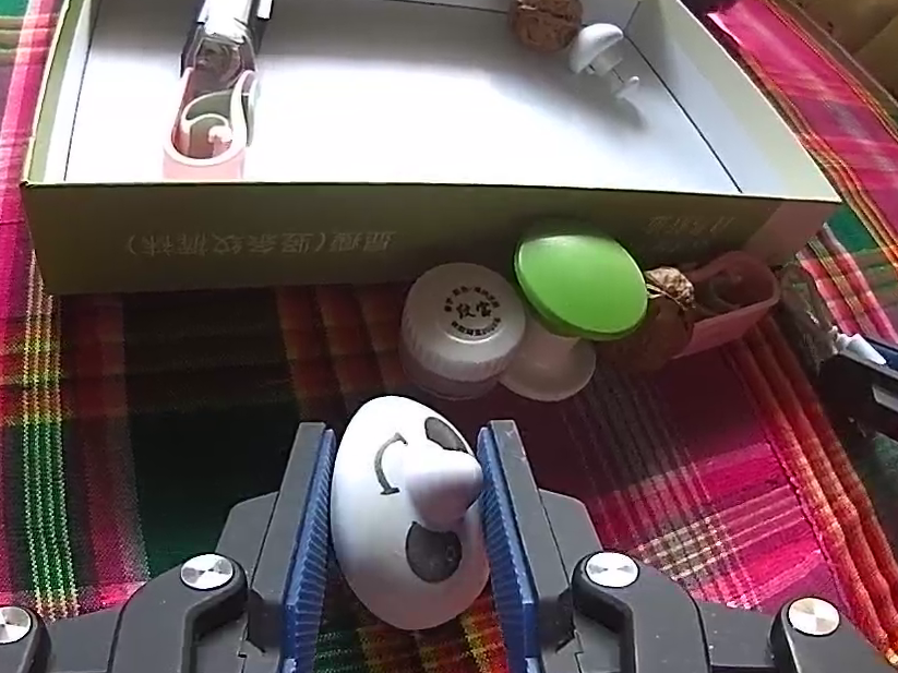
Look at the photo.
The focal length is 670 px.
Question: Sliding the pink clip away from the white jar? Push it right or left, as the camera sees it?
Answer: Left

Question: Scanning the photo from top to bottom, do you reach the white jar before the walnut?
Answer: No

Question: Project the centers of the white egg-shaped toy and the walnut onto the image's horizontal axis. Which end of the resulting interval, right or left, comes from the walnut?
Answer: Right

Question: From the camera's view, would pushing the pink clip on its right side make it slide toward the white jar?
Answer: No

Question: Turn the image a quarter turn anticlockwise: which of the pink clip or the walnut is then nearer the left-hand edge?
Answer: The walnut

